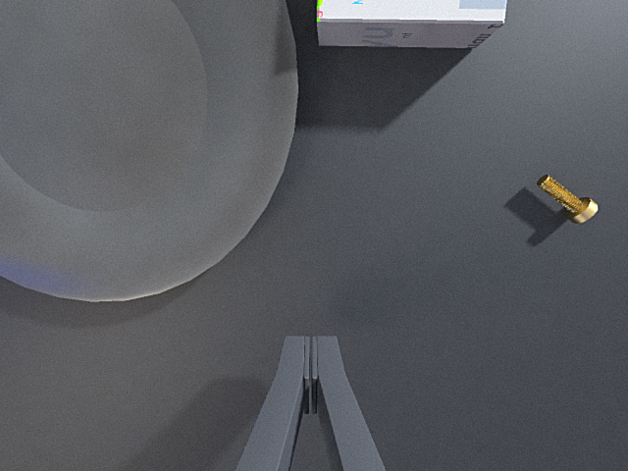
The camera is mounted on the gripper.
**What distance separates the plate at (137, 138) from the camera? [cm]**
around 15.5 centimeters

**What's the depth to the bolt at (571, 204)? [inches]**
around 5.8 inches

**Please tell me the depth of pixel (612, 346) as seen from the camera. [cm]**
around 16.6 centimeters

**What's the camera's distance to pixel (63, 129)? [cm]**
around 15.6 centimeters

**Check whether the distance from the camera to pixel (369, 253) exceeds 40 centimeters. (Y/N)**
N

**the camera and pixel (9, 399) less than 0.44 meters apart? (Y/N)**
Y

